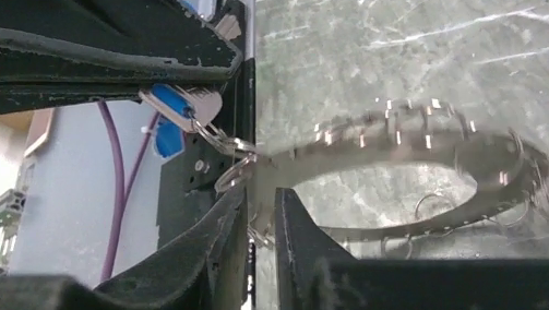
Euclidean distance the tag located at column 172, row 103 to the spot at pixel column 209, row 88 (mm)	14
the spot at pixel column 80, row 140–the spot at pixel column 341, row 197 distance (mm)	482
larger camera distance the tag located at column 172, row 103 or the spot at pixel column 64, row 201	spot at pixel column 64, row 201
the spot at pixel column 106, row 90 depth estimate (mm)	135
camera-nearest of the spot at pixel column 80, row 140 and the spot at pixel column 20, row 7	spot at pixel column 20, row 7
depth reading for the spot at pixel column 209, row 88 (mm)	150
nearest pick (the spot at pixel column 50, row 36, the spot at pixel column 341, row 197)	spot at pixel column 50, row 36
